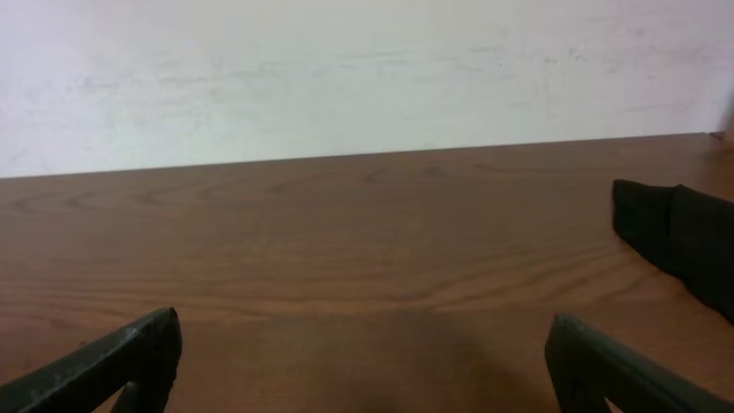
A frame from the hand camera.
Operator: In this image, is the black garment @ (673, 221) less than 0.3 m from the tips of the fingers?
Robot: No
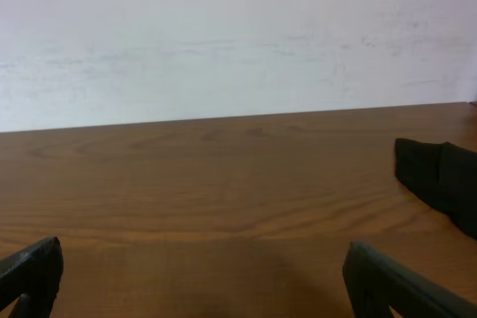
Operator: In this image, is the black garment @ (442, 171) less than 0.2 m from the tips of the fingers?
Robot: No
